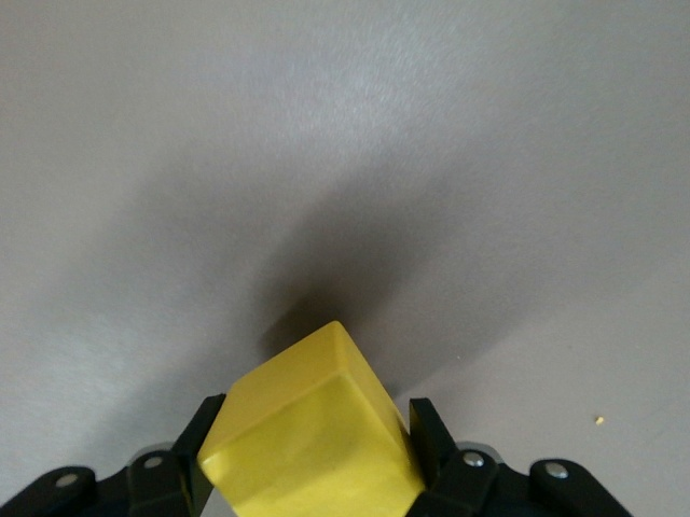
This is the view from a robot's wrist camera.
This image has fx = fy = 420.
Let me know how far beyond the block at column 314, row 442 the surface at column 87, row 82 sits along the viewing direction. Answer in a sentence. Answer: From the camera, the surface at column 87, row 82 is more distant than the block at column 314, row 442 by 29 millimeters.
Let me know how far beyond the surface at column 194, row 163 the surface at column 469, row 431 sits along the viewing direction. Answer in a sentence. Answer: From the camera, the surface at column 469, row 431 is more distant than the surface at column 194, row 163 by 27 millimeters.
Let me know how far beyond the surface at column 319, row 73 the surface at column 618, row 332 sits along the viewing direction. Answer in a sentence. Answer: From the camera, the surface at column 618, row 332 is more distant than the surface at column 319, row 73 by 26 millimeters.
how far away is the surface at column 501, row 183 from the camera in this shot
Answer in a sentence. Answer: Seen from the camera, the surface at column 501, row 183 lies at a depth of 161 millimeters.
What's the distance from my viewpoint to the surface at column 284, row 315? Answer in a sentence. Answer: The camera sees the surface at column 284, row 315 at a depth of 169 millimeters.
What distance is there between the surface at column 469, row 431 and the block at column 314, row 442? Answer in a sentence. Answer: The Euclidean distance from the surface at column 469, row 431 to the block at column 314, row 442 measures 93 millimeters.
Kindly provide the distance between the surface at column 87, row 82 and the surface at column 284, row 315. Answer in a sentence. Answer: Taking depth into account, the surface at column 87, row 82 and the surface at column 284, row 315 are 111 millimeters apart.
